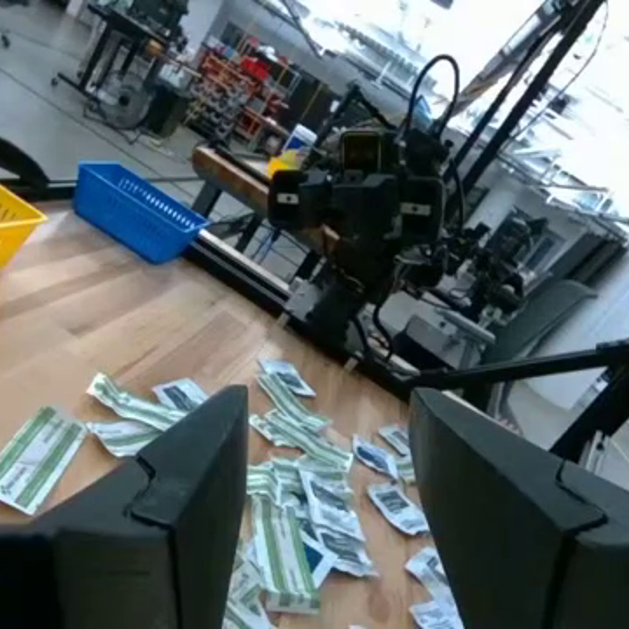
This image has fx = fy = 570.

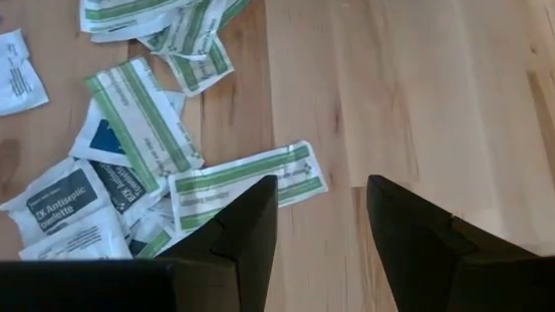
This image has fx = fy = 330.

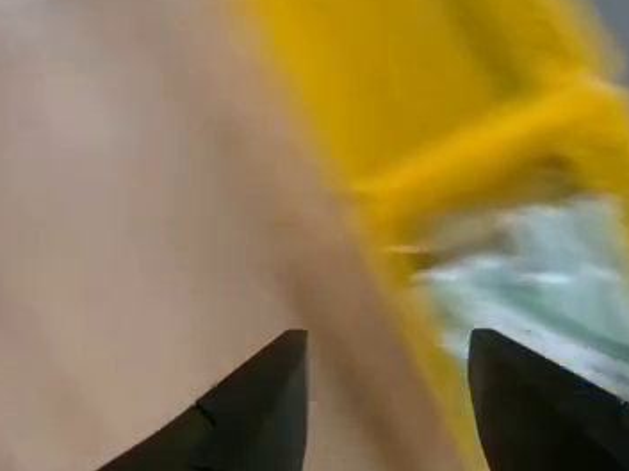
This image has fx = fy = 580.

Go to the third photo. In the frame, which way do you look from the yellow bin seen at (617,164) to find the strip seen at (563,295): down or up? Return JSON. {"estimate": "down"}
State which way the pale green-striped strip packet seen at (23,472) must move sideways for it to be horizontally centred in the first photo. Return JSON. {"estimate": "right"}
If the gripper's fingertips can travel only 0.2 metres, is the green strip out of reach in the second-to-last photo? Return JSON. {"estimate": false}
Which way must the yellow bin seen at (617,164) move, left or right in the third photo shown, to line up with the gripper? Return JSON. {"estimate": "left"}
